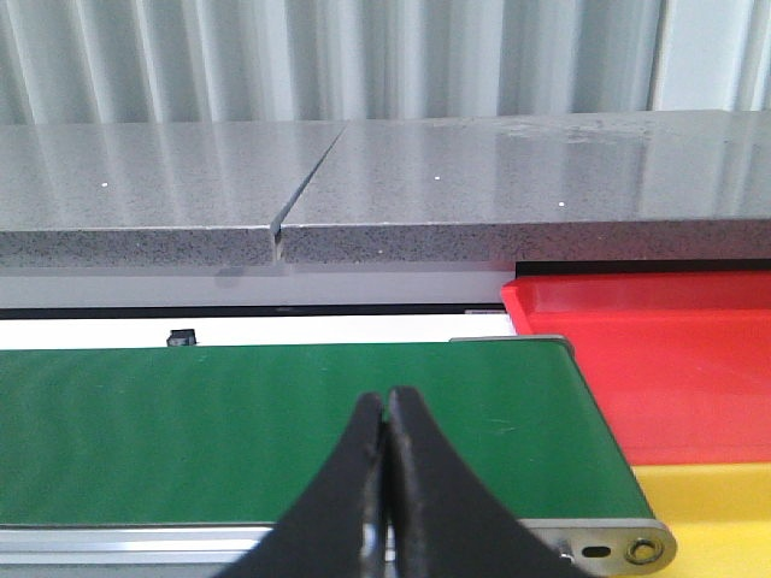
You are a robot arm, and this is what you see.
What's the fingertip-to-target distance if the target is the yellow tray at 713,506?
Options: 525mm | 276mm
276mm
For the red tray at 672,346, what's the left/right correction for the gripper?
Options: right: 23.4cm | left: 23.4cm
right: 23.4cm
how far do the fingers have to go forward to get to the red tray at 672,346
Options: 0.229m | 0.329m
0.329m
